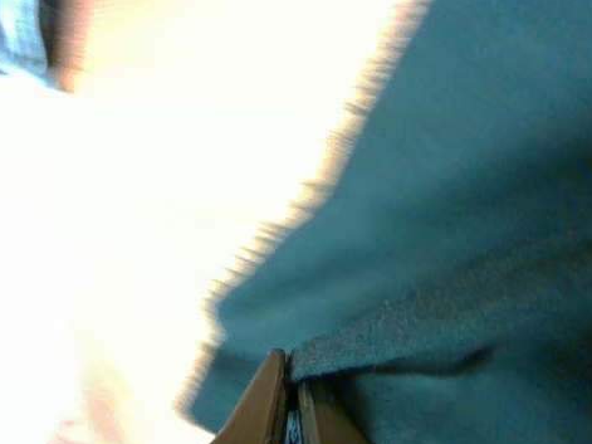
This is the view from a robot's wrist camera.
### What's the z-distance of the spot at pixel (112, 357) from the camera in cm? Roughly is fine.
Along the camera's viewing axis, the spot at pixel (112, 357) is 26 cm out.

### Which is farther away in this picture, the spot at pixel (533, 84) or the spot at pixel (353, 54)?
Comparing how far the spot at pixel (533, 84) and the spot at pixel (353, 54) are from the camera, the farther is the spot at pixel (353, 54).

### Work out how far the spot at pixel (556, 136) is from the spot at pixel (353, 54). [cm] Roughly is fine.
Measured point to point, the spot at pixel (556, 136) and the spot at pixel (353, 54) are 7 cm apart.

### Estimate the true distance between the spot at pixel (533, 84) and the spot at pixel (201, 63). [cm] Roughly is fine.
distance from the spot at pixel (533, 84) to the spot at pixel (201, 63) is roughly 14 cm

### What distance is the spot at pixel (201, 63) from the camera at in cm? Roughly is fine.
From the lens, the spot at pixel (201, 63) is about 19 cm away.

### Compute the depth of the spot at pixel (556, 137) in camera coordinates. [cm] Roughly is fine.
The spot at pixel (556, 137) has a depth from the camera of 10 cm.

